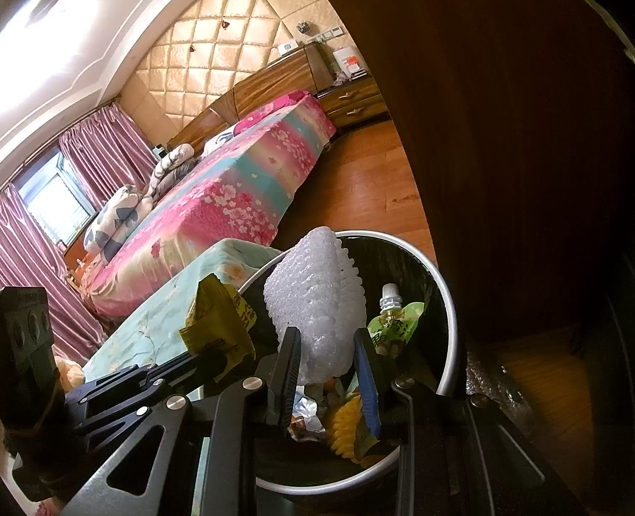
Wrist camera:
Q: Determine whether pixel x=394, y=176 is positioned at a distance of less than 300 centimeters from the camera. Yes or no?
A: Yes
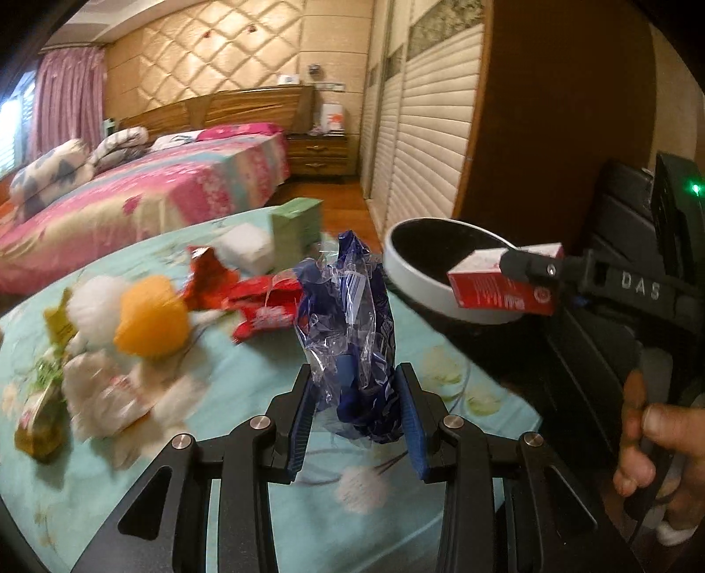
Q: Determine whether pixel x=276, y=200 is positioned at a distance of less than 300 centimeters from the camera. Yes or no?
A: Yes
